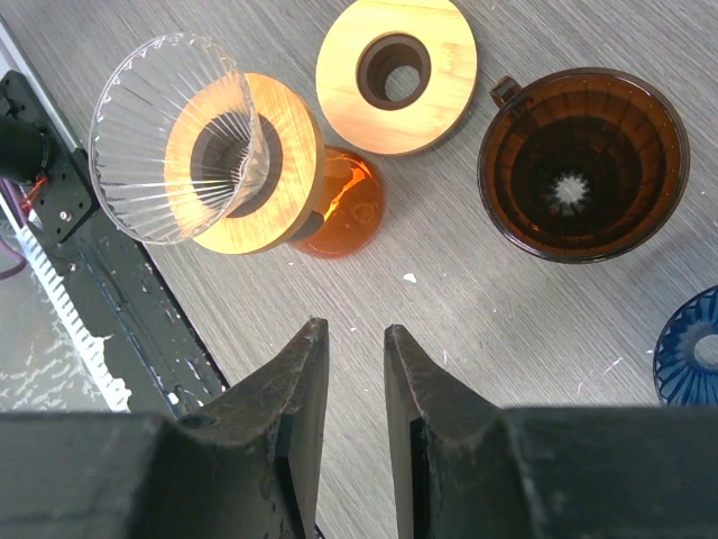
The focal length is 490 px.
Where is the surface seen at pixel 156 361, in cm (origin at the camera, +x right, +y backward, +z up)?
(-19.4, -46.5, -8.8)

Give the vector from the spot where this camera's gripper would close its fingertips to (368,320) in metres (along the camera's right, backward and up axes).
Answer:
(0.009, -0.241, -0.021)

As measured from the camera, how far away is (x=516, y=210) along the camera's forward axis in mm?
293

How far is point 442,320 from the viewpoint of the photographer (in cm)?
36.8

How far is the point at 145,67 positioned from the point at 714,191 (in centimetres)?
34.1

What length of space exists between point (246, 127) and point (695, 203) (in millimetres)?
285

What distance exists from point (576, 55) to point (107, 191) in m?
0.313

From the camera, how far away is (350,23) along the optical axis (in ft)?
1.186

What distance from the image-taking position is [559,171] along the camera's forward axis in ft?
1.093

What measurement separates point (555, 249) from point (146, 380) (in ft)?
1.282

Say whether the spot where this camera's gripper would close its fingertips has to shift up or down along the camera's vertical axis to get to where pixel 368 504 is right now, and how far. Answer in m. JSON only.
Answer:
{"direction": "down", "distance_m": 0.170}

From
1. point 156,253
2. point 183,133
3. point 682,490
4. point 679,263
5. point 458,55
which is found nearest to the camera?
point 682,490

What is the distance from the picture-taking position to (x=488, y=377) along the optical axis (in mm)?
355

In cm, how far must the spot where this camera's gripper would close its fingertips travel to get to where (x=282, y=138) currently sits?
14.6

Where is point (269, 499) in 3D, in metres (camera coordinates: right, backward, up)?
(-0.011, -0.060, -0.029)

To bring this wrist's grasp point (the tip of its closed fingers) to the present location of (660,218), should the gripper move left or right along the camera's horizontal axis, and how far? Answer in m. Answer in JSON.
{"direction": "right", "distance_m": 0.156}

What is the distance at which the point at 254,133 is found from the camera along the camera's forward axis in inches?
8.07

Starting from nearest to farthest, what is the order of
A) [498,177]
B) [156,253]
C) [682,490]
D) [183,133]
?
1. [682,490]
2. [183,133]
3. [498,177]
4. [156,253]

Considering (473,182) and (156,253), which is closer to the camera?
(473,182)

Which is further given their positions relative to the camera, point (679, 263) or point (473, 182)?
point (473, 182)

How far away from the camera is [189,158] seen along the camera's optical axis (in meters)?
0.272

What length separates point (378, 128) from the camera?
0.359 m

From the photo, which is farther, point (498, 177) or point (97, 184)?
point (498, 177)

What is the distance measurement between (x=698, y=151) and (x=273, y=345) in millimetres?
345

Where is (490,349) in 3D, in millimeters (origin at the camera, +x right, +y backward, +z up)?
(97, -355, -59)

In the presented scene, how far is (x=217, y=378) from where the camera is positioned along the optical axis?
0.441 m

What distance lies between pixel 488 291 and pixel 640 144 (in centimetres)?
13.7
